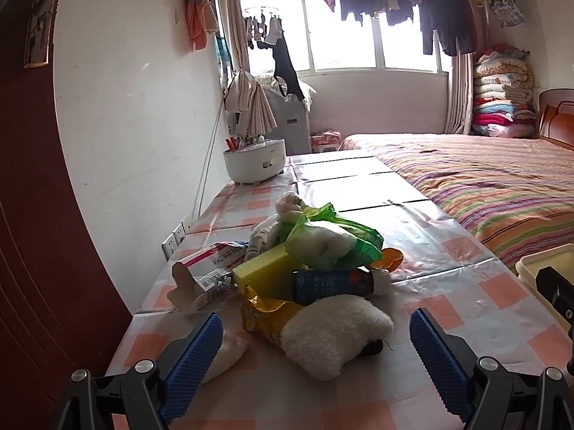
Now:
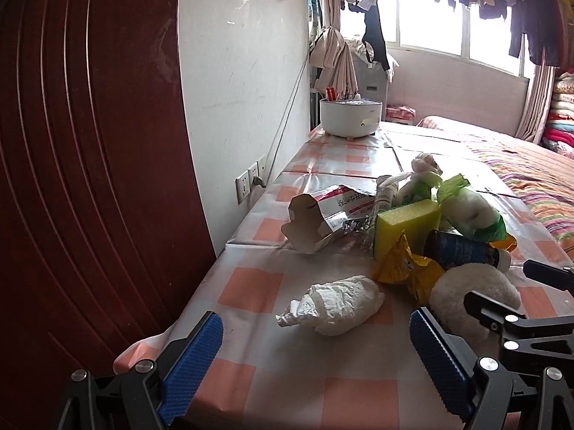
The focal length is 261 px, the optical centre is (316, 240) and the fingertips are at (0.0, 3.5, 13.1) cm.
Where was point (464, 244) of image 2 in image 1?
[325, 277]
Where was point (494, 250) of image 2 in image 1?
[367, 273]
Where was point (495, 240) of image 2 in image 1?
[365, 263]
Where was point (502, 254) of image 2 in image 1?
[377, 275]
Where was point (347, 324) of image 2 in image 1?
[206, 374]
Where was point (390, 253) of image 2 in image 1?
[244, 304]
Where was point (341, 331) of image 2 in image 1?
[204, 381]
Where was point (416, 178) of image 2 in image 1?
[280, 220]
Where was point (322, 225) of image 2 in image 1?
[196, 286]
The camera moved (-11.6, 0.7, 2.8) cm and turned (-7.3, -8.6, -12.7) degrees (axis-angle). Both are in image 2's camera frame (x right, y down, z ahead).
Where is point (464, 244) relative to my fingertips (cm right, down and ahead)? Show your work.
Same point in image 1: (325, 277)
Lens distortion: too large to triangulate
Estimated depth ≈ 25.3 cm
Right of the camera ≈ 16.3 cm
Down from the camera ≈ 0.4 cm
From the fingertips = (right, down, depth) − fingertips = (16.3, 0.4, 25.3) − (0.0, 3.5, 13.1) = (16.3, -3.1, 12.2) cm
Would the fingertips close on that exact spot? no
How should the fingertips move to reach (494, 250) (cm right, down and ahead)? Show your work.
Same point in image 1: (367, 273)
Lens distortion: too large to triangulate
Estimated depth ≈ 25.8 cm
Right of the camera ≈ 21.2 cm
Down from the camera ≈ 1.2 cm
From the fingertips = (right, down, depth) − fingertips = (21.2, 1.2, 25.8) − (0.0, 3.5, 13.1) = (21.2, -2.3, 12.7) cm
Would the fingertips close on that exact spot? no
